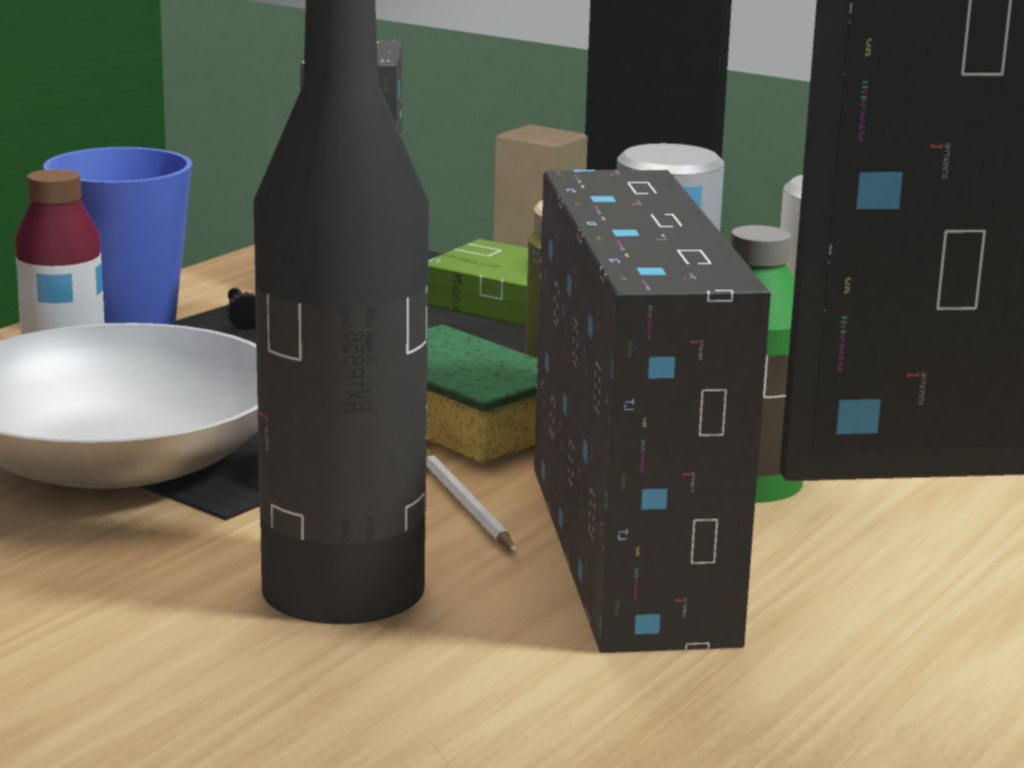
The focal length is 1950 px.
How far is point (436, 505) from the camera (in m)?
1.003
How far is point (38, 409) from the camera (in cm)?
107.7
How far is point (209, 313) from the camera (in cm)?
128.0
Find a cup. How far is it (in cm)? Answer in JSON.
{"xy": [135, 226], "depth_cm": 118.9}
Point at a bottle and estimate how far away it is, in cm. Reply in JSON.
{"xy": [58, 256], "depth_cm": 112.9}
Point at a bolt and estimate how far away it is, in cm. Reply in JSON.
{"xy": [241, 309], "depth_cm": 124.3}
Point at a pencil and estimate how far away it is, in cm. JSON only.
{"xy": [468, 501], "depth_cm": 99.2}
